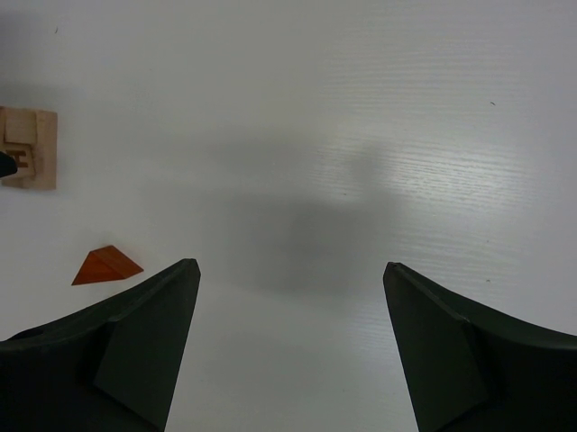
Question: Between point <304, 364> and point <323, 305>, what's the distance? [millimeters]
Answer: About 60 mm.

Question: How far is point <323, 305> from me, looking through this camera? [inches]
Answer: About 12.1 in.

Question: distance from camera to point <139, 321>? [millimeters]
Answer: About 93 mm.

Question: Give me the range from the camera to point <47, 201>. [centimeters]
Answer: About 35.0 cm.

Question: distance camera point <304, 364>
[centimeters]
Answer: About 31.9 cm.

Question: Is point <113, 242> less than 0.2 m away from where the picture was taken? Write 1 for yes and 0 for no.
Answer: 0

